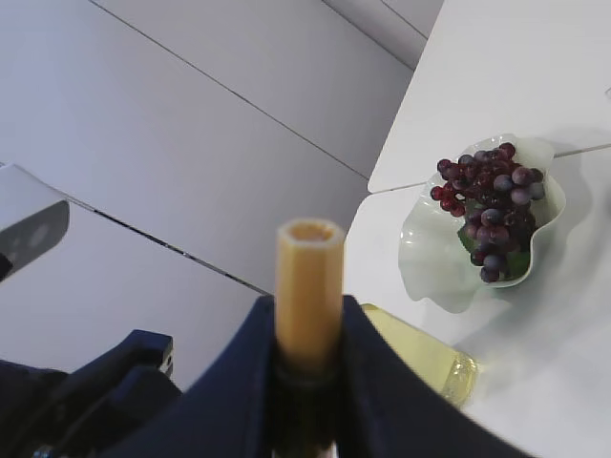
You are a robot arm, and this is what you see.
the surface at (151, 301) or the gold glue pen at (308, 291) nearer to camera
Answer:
Pretty sure it's the gold glue pen at (308, 291).
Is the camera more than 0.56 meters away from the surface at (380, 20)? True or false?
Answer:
True.
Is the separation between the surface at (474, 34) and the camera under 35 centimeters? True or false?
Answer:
False.
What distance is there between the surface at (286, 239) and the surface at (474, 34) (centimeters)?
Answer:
About 86.6 centimeters.
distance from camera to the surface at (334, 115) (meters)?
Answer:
Close to 1.312 meters.
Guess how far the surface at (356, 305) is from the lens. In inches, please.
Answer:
It's about 4.3 inches away.
